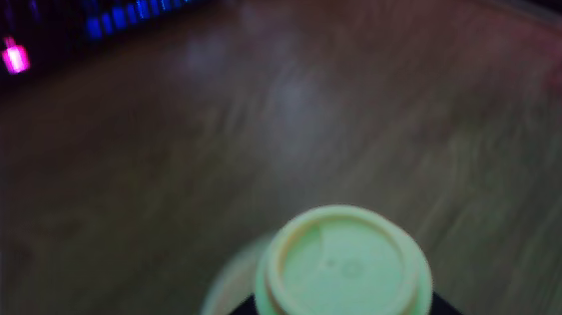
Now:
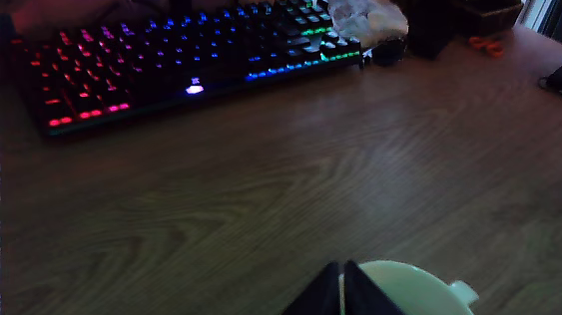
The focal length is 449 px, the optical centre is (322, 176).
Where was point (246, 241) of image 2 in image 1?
[120, 238]
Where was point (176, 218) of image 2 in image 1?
[17, 231]
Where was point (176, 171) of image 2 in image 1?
[9, 168]
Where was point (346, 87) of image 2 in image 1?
[222, 20]
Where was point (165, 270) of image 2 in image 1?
[10, 305]
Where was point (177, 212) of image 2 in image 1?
[17, 222]
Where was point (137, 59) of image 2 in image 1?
out of view
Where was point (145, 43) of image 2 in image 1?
out of view
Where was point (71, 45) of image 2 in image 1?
out of view
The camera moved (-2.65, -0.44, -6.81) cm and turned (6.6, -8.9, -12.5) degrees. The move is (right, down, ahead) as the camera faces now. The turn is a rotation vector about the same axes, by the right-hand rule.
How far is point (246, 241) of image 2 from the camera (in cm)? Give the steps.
In image 1: (120, 238)
Lens distortion: small
With the camera's turn undone = (120, 238) rotated by (-6.6, 8.9, 12.5) degrees = (182, 250)
Shift in x = 182 - 246 = -64 px
Pixels from centre = 182 - 322 = -140 px
Depth = (focal length · move right - pixels from centre · move ahead) / shift = (449 · (-2.65) - (-140) · (-6.81)) / (-64) = (-1189.85 - 953.4) / (-64) = -2143.25 / (-64) = 33.5 cm
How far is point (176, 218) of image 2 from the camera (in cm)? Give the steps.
In image 1: (17, 231)
Lens distortion: small
With the camera's turn undone = (17, 231) rotated by (-6.6, 8.9, 12.5) degrees = (97, 221)
Shift in x = 97 - 176 = -79 px
Pixels from centre = 97 - 322 = -225 px
Depth = (focal length · move right - pixels from centre · move ahead) / shift = (449 · (-2.65) - (-225) · (-6.81)) / (-79) = (-1189.85 - 1532.25) / (-79) = -2722.1 / (-79) = 34.5 cm
